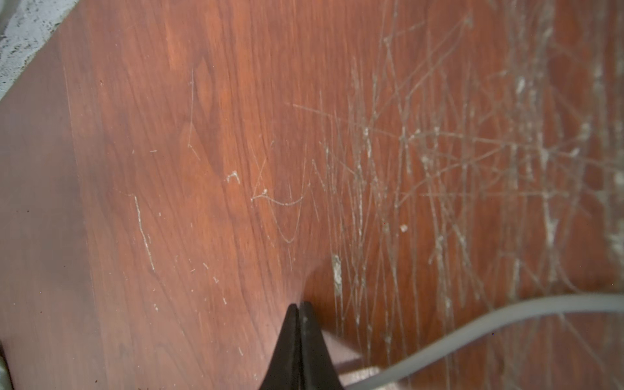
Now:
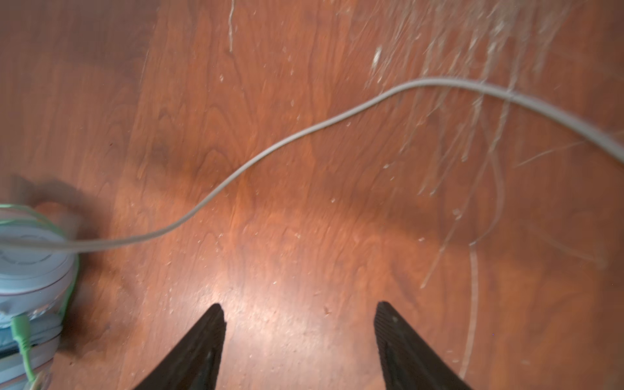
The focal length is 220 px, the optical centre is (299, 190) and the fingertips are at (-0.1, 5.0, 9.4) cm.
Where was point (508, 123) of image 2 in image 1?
out of view
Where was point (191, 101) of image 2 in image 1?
[139, 337]
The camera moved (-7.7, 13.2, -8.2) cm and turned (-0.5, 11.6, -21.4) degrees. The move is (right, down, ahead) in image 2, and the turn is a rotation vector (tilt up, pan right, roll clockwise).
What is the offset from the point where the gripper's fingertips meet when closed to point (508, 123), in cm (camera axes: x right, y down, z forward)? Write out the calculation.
Match in image 1: out of view, so can't triangulate
Estimated depth ~ 14.8 cm
Right of the camera ~ 14.2 cm
Down from the camera ~ -4.3 cm
From the fingertips = (right, down, depth) - fingertips = (14.2, -4.3, 14.8) - (-0.1, 5.0, 9.4) = (14.3, -9.3, 5.4) cm
Would the fingertips close on that exact spot? no
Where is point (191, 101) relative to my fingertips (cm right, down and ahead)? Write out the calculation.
Match in image 1: (139, 337)
Lens distortion: small
With the camera's turn undone = (139, 337) rotated by (0.5, -11.6, 21.4) degrees = (3, 275)
Shift in x = 3 - 191 = -188 px
Pixels from centre = 3 - 299 = -296 px
Depth = (focal length * move right - pixels from centre * move ahead) / shift = (220 * (-7.7) - (-296) * (-8.2)) / (-188) = (-1694 - 2427.2) / (-188) = -4121.2 / (-188) = 21.9 cm
Right of the camera ~ -10.7 cm
Down from the camera ~ -8.3 cm
From the fingertips = (right, down, depth) - fingertips = (-10.7, -8.3, 21.9) - (-0.1, 5.0, 9.4) = (-10.6, -13.3, 12.5) cm
Would the fingertips close on that exact spot? no
